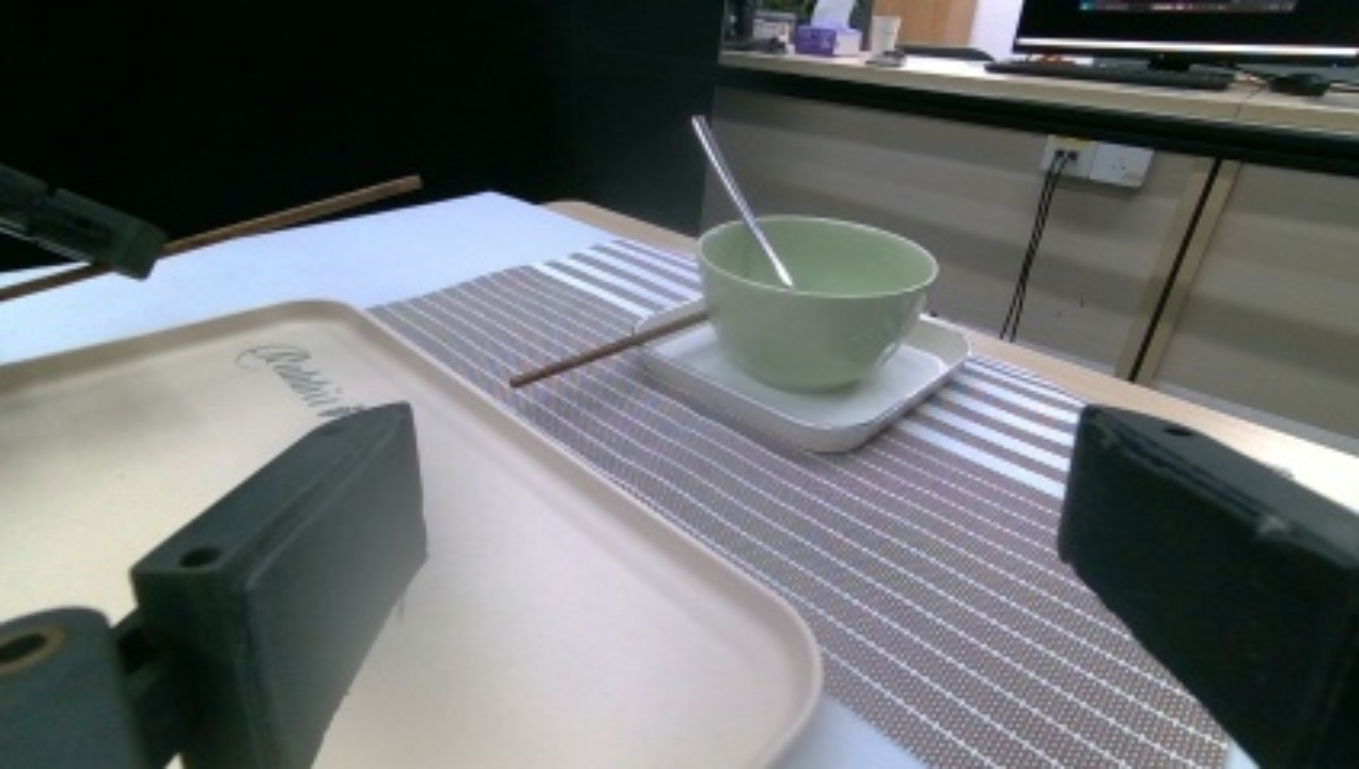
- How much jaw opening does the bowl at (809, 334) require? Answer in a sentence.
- The bowl at (809, 334) measures 10.2 cm across.
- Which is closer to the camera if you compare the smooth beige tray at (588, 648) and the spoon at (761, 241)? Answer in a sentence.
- In the depth comparison of the smooth beige tray at (588, 648) and the spoon at (761, 241), the closer one is the smooth beige tray.
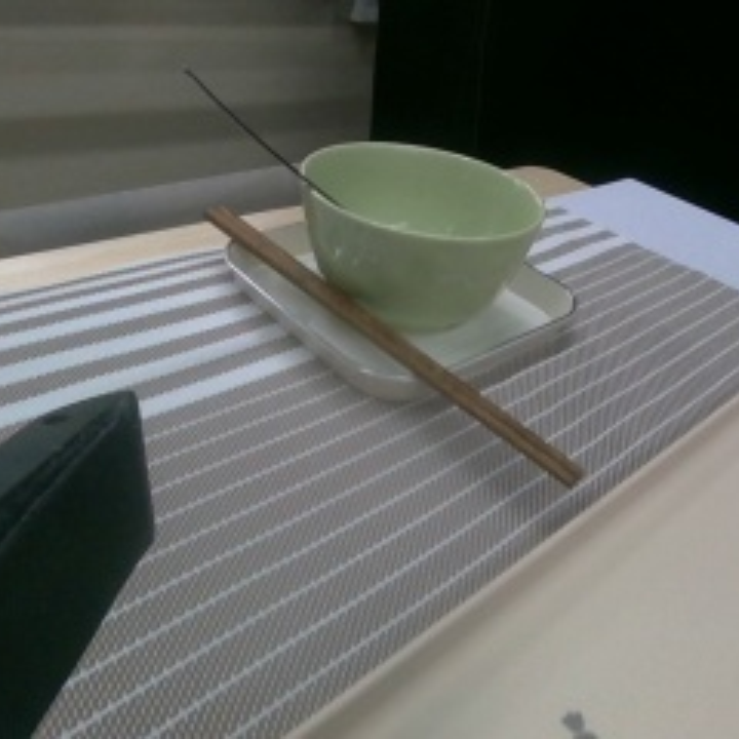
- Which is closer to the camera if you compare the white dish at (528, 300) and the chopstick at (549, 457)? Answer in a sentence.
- In the depth comparison of the white dish at (528, 300) and the chopstick at (549, 457), the closer one is the chopstick.
